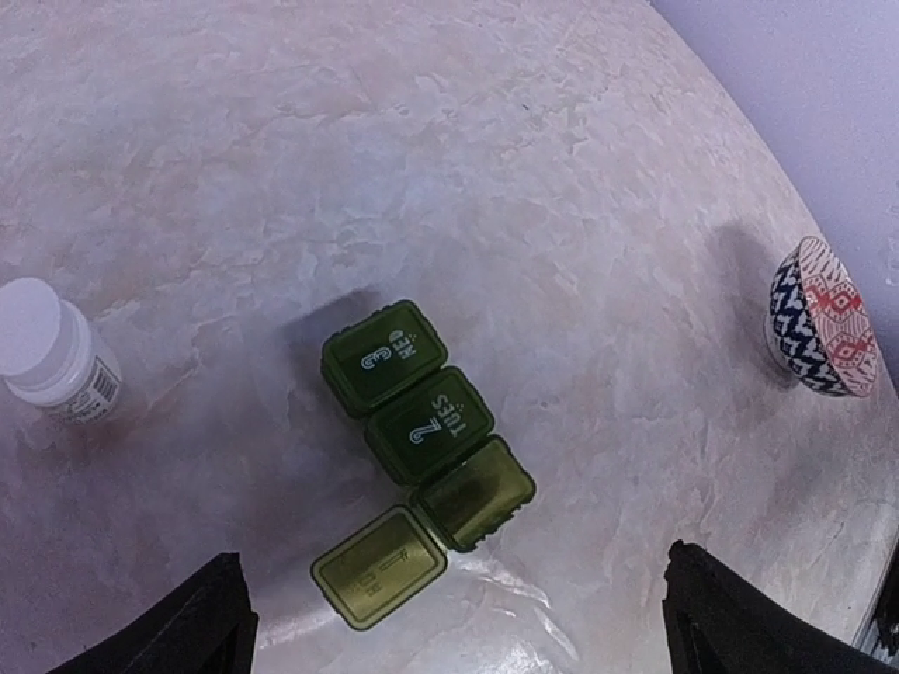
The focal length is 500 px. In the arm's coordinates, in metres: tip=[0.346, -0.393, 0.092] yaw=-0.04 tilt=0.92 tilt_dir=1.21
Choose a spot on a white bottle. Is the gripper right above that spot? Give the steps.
White bottle: pixel (58, 365)
Going straight down, the gripper lands at: (383, 567)
Gap right in the image: about -0.102 m
Gap up in the image: about 0.046 m
Image right, in the arm's axes = (cos(yaw), sin(yaw)) = (cos(-0.04), sin(-0.04)) = (0.999, -0.040)
Image up, in the arm's axes = (-sin(yaw), cos(yaw)) = (0.040, 0.999)
Move = gap right * image right + gap up * image up = -0.102 * (0.999, -0.040) + 0.046 * (0.040, 0.999) = (-0.100, 0.050) m
Target = tip + move = (0.346, -0.393) + (-0.100, 0.050) = (0.246, -0.343) m
Distance to move = sqrt((-0.100)^2 + 0.050^2) = 0.112 m
Lined up (within 0.02 m)? 0.112 >= 0.02, so no
